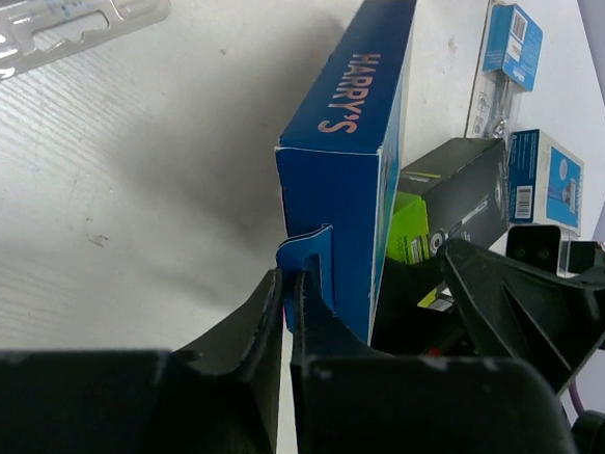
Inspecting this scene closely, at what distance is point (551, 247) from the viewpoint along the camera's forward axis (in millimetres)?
282

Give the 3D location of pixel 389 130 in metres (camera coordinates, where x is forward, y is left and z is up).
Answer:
(0.141, -0.030, 0.033)

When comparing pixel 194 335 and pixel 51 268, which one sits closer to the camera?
pixel 51 268

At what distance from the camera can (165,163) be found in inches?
9.23

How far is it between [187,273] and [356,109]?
0.527ft

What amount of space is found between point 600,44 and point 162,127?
69.2 cm

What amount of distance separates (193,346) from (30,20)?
0.184m

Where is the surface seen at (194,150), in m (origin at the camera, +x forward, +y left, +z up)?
(0.244, 0.064, 0.046)

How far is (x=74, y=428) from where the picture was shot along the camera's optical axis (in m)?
0.030

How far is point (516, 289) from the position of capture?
0.181 m

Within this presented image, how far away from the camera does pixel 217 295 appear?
27.0 centimetres

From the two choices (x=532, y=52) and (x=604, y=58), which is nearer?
(x=532, y=52)

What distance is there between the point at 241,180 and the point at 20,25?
0.444ft

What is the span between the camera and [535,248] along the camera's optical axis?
0.290 metres

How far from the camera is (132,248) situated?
23.0cm

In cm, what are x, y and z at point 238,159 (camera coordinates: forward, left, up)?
(26.4, 4.1, 4.3)

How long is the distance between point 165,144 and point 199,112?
0.029m

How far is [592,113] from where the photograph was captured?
2.214 ft

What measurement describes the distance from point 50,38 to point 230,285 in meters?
0.168

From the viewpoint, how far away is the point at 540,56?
514mm

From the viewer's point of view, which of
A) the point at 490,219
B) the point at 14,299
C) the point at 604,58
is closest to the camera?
the point at 14,299

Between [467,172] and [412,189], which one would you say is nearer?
[412,189]

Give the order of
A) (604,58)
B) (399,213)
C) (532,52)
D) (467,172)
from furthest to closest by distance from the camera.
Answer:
(604,58) → (532,52) → (467,172) → (399,213)
